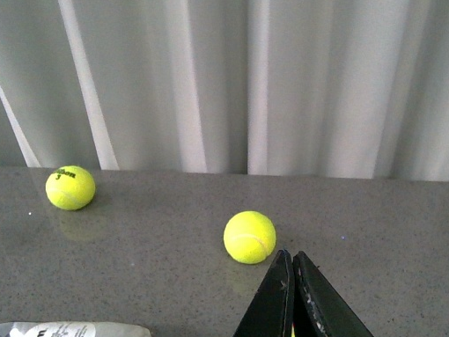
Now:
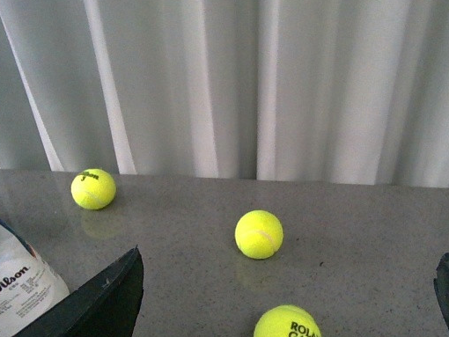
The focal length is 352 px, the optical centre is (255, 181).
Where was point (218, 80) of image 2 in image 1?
[204, 68]
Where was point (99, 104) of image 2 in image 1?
[76, 95]
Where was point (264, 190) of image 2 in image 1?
[255, 186]
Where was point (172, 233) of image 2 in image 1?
[157, 235]
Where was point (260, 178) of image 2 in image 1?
[251, 172]
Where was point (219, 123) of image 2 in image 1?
[206, 115]
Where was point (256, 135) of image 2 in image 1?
[247, 127]
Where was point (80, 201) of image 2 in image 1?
[56, 202]
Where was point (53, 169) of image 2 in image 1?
[28, 165]
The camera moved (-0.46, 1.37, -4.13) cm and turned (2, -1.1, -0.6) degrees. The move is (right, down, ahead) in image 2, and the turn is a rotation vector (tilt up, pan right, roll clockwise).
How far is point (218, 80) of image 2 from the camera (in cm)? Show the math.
Same point in image 1: (204, 68)
Lens distortion: small
Corrected for the turn = (204, 68) rotated by (-2, 1.1, 0.6) degrees = (212, 81)
Disparity in x = 212 - 218 = -6 px, too small to triangulate
Depth by eye ~ 59.5 cm
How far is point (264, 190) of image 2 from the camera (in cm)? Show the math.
Same point in image 1: (255, 186)
Lens distortion: small
Corrected for the turn = (255, 186) rotated by (-2, 1.1, 0.6) degrees = (262, 198)
Disparity in y = 198 - 190 = 8 px, too small to triangulate
Depth by eye ~ 65.9 cm
